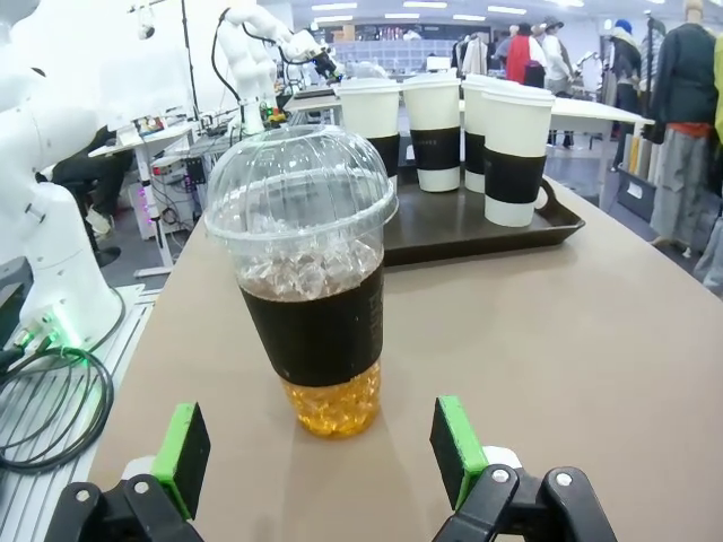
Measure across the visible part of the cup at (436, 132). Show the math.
Real size ≈ 7.0 cm
Opposite edges: (410, 132), (459, 132)
Size in pixels = 459 - 410 = 49 px
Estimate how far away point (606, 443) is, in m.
0.214
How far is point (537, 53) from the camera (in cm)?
444.2
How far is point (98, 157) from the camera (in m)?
2.089
